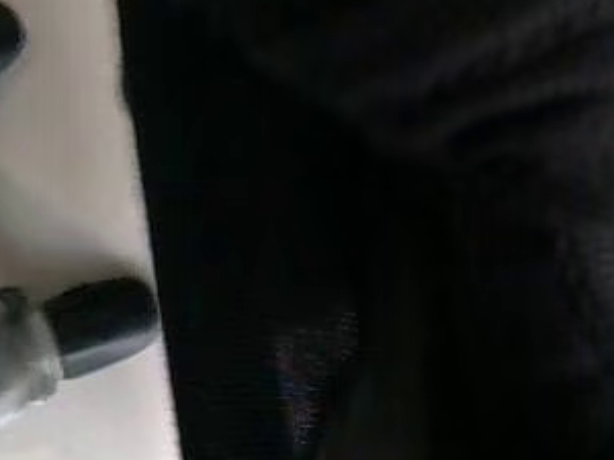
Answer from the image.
Find out if pixel (48, 379) is farther than 0.8 m from the camera
(Y/N)
N

Let me know the depth of pixel (7, 111). Give it in metres. Roughly is fine.
0.74 m

Please report the distance between the lens and pixel (5, 305). Give it in metres. Roughly is fine.
0.41 m

